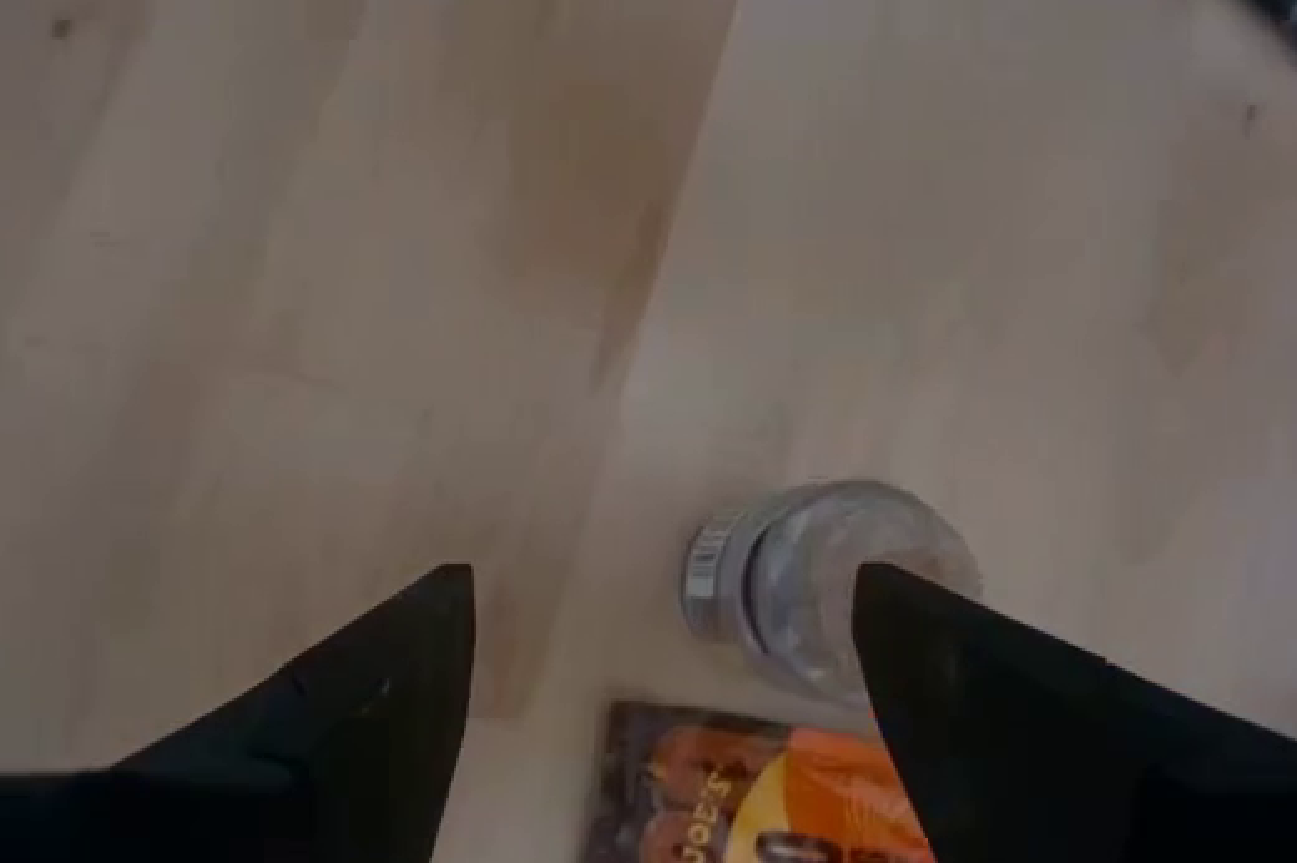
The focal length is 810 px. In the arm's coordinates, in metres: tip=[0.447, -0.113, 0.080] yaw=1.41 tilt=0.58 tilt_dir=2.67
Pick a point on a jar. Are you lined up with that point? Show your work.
Jar: pixel (804, 587)
Where the gripper would land: (582, 607)
Gap right in the image: about 0.025 m
Gap up in the image: about 0.002 m
Image right, in the arm's axes = (cos(yaw), sin(yaw)) = (cos(1.41), sin(1.41)) = (0.160, 0.987)
Image up, in the arm's axes = (-sin(yaw), cos(yaw)) = (-0.987, 0.160)
Move = gap right * image right + gap up * image up = 0.025 * (0.160, 0.987) + 0.002 * (-0.987, 0.160) = (0.002, 0.025) m
Target = tip + move = (0.447, -0.113) + (0.002, 0.025) = (0.449, -0.088) m
Length of the move = sqrt(0.002^2 + 0.025^2) = 0.025 m
Lined up (within 0.02 m)? 0.025 >= 0.02, so no
